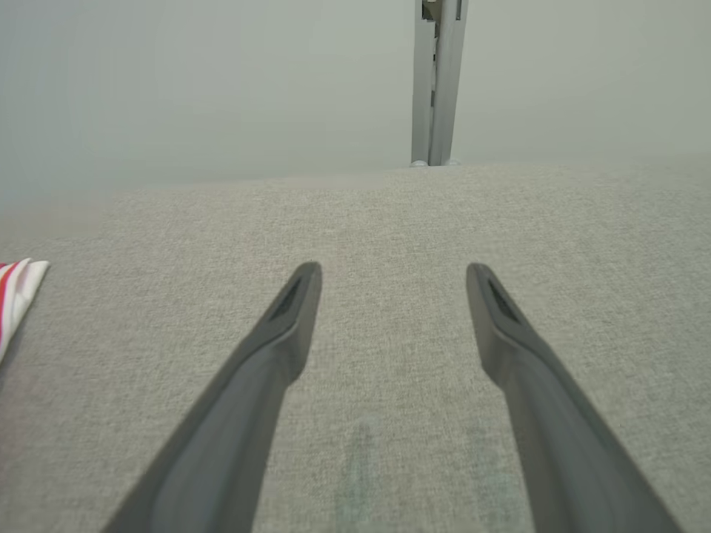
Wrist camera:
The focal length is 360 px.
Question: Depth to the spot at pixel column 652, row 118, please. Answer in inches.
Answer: 24.8 in

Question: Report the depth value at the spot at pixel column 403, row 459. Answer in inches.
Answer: 5.7 in

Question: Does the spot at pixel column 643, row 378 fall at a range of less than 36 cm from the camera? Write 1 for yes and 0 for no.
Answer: 1

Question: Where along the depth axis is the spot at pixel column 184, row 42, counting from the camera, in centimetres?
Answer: 50.9 cm

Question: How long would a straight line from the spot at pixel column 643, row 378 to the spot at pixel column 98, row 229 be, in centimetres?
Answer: 37.5 cm

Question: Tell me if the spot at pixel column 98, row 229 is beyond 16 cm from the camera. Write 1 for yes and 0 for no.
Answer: 1

